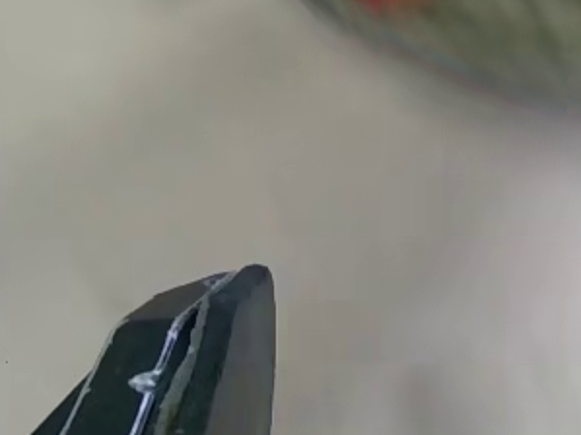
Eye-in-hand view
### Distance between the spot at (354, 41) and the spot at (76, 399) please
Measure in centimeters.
Roughly 14.1 cm.

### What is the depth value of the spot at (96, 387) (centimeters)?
It's about 6.8 cm away.

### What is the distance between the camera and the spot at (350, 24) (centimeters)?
The camera is 19.2 cm from the spot at (350, 24).

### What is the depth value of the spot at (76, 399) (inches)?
Looks like 2.7 in.

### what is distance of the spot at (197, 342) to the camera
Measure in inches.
2.9 in from the camera.

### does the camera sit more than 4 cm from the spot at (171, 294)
Yes.

